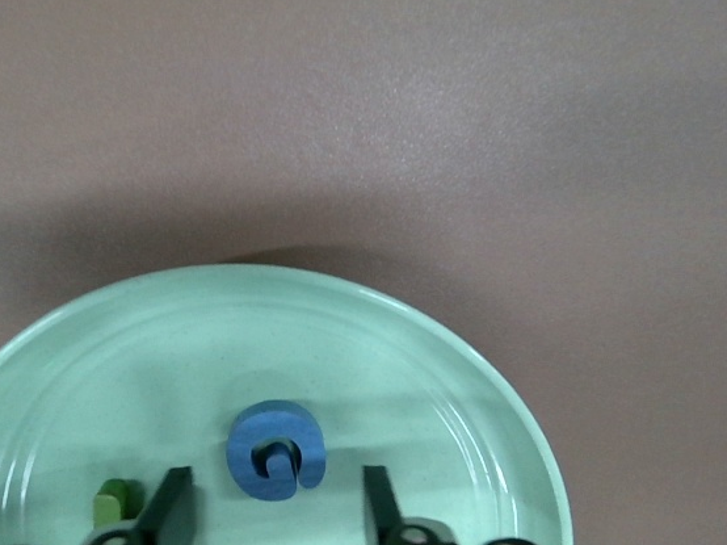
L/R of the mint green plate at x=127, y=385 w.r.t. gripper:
left
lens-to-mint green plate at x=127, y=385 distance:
16.1 cm
